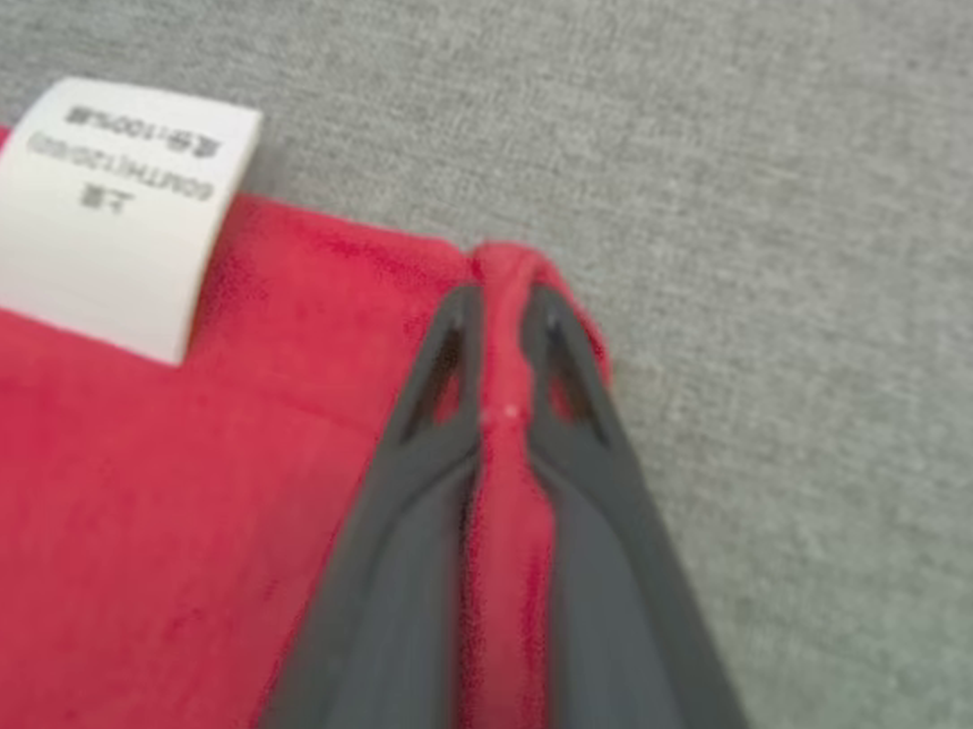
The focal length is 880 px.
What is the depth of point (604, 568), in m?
0.070
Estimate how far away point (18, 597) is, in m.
0.087
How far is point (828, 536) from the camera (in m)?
0.096
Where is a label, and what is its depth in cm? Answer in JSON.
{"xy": [122, 158], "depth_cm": 9.9}
